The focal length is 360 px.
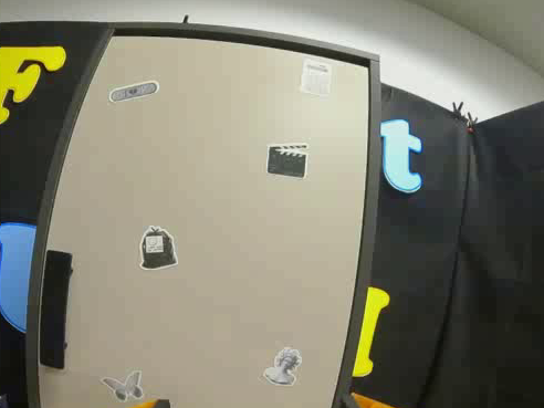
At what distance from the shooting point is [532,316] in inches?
25.38

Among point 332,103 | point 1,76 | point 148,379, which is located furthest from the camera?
point 1,76

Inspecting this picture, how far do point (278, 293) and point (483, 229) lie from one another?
2.535 ft

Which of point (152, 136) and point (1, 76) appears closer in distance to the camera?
point (152, 136)

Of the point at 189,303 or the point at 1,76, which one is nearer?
the point at 189,303

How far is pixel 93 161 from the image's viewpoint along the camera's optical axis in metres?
0.372

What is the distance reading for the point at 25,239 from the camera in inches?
26.25

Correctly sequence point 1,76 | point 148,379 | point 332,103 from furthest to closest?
point 1,76, point 332,103, point 148,379

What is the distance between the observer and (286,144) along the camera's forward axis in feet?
1.326

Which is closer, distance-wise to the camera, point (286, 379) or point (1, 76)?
point (286, 379)

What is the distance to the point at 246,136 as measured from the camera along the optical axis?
400 millimetres

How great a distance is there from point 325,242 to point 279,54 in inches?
10.76

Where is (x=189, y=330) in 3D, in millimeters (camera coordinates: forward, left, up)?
(350, 86, -150)

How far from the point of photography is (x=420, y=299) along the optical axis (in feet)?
3.062

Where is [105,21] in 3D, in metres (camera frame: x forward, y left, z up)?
(0.875, 0.480, 0.648)

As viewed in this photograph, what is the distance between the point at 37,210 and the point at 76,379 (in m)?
0.532

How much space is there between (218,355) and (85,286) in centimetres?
16.7

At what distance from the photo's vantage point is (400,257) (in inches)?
37.19

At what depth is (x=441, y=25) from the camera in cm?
128.2

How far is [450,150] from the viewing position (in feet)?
3.484

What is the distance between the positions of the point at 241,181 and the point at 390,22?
1227 millimetres

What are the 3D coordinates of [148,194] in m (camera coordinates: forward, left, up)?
(0.374, 0.131, 0.015)

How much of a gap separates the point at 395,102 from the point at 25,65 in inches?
42.37
